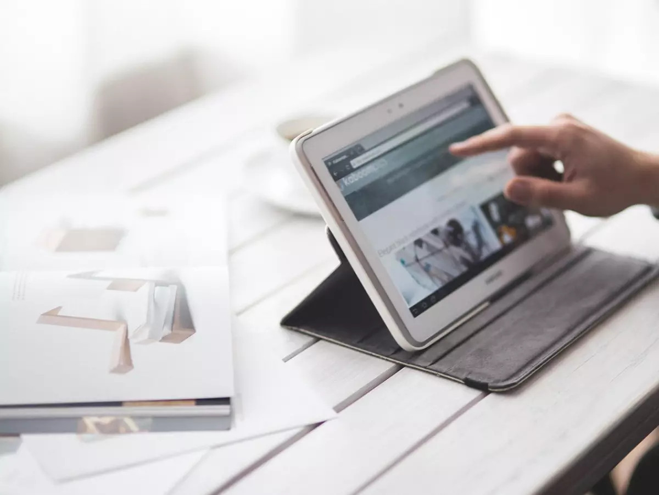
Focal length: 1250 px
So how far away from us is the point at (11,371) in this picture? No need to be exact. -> The scene depth at the point at (11,371) is 35 in.
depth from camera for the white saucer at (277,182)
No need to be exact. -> Along the camera's viewing axis, the white saucer at (277,182) is 47 in out.
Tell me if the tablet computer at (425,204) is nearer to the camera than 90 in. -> yes
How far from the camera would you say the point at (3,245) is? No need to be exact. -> Along the camera's viewing axis, the point at (3,245) is 41 in out.
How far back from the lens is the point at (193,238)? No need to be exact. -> The distance from the camera to the point at (193,238) is 43 in.
